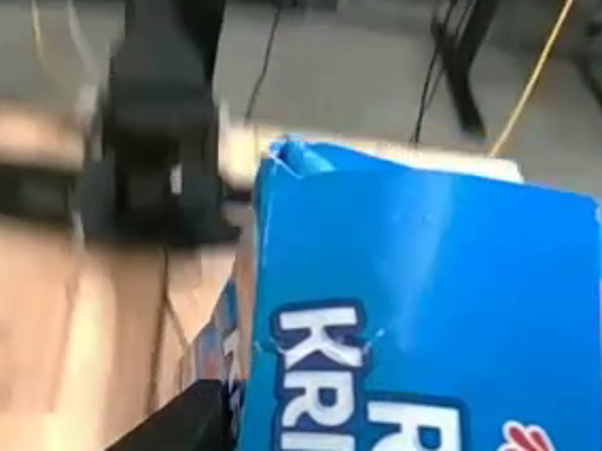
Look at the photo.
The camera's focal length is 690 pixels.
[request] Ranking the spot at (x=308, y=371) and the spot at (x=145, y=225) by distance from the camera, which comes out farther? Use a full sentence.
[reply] Between the spot at (x=308, y=371) and the spot at (x=145, y=225), the object deeper in the scene is the spot at (x=145, y=225).
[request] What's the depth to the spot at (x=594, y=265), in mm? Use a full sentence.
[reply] From the viewpoint of this photo, the spot at (x=594, y=265) is 72 millimetres away.
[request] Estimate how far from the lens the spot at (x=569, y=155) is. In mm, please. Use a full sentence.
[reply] The range from the camera to the spot at (x=569, y=155) is 2558 millimetres.
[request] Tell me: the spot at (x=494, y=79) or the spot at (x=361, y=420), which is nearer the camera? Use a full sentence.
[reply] Of the two, the spot at (x=494, y=79) and the spot at (x=361, y=420), the one nearest the camera is the spot at (x=361, y=420).
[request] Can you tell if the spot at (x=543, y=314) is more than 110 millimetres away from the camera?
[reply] No
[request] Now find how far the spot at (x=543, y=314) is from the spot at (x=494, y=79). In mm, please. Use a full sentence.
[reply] Measured in 3D, the distance from the spot at (x=494, y=79) to the spot at (x=543, y=314) is 2922 millimetres.
